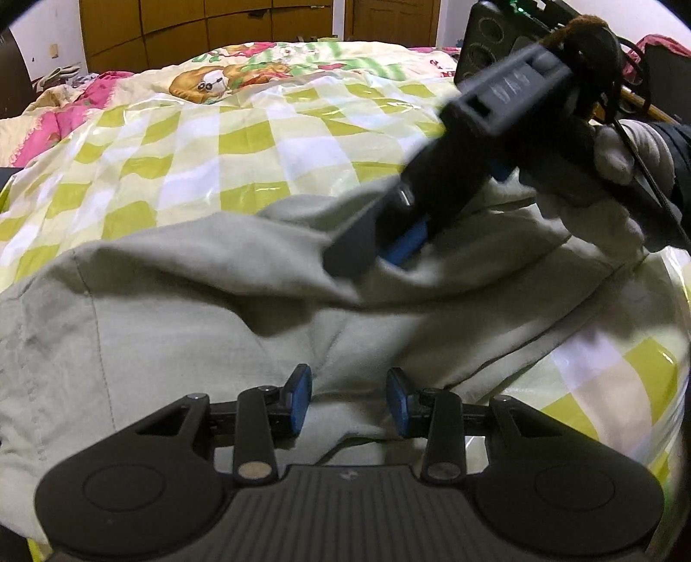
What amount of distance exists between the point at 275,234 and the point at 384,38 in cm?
283.6

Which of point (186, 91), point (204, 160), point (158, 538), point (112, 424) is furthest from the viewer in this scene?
point (186, 91)

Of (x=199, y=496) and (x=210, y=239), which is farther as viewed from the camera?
(x=210, y=239)

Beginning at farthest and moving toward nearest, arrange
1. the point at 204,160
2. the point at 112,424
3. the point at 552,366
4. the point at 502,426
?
the point at 204,160 → the point at 552,366 → the point at 112,424 → the point at 502,426

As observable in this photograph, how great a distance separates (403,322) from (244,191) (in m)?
0.162

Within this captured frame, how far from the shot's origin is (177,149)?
0.924 feet

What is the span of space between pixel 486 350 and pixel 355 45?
104.5cm

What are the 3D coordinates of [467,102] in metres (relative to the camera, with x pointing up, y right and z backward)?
(0.067, 0.041, -0.090)

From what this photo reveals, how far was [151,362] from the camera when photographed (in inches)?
4.94

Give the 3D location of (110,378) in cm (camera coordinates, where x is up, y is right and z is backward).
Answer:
(-3.8, -11.2, -11.7)

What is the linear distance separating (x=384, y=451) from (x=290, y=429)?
4.8 cm

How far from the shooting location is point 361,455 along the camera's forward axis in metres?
0.120

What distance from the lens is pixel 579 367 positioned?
0.140m

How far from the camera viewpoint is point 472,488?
0.172 feet

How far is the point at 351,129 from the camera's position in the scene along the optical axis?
0.295 metres

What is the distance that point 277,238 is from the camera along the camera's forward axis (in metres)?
0.154

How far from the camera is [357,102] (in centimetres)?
39.9

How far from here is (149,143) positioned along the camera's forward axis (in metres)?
0.301

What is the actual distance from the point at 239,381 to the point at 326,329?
0.046 m

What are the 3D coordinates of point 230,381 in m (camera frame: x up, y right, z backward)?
(-0.036, -0.051, -0.128)

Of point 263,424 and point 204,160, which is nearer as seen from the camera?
point 263,424

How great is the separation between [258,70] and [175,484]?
27.82 inches

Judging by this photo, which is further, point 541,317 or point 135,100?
point 135,100
